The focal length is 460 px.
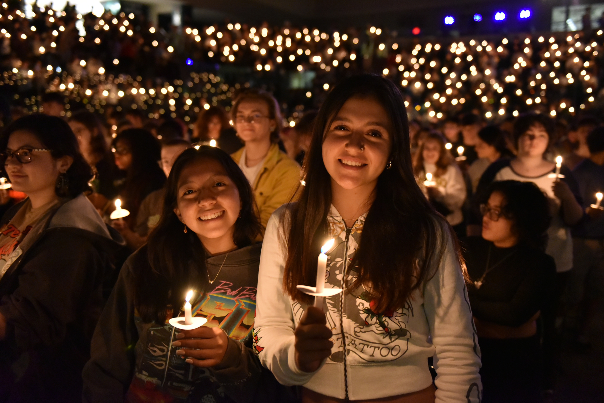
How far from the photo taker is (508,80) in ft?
40.7

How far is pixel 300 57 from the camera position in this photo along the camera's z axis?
51.9 feet

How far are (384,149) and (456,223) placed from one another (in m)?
3.41

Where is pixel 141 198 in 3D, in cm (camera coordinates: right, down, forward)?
(-135, -2, 384)

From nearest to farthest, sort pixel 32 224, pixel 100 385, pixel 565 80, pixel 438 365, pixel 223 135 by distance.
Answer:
pixel 438 365 < pixel 100 385 < pixel 32 224 < pixel 223 135 < pixel 565 80

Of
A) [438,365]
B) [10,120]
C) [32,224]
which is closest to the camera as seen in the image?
[438,365]

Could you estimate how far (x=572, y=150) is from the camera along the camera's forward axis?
6.89m

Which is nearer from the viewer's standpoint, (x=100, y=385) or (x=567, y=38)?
(x=100, y=385)

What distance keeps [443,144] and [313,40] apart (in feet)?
40.4

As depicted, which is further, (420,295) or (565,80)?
(565,80)

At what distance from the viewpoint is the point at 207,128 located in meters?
5.48

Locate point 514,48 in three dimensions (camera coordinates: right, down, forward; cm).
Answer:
(635, -456, 1368)

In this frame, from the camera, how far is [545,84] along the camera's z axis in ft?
39.9

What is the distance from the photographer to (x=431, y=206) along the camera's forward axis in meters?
1.62

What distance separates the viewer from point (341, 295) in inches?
59.7

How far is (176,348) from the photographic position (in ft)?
5.94

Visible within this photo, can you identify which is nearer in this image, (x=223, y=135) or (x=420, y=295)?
(x=420, y=295)

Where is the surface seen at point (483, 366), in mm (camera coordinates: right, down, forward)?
(979, 892, 2469)

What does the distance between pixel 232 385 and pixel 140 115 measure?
649 centimetres

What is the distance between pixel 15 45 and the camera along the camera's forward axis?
962 cm

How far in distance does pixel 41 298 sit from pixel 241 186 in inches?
40.7

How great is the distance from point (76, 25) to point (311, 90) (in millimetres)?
6879

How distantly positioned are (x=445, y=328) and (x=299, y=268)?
1.66 feet
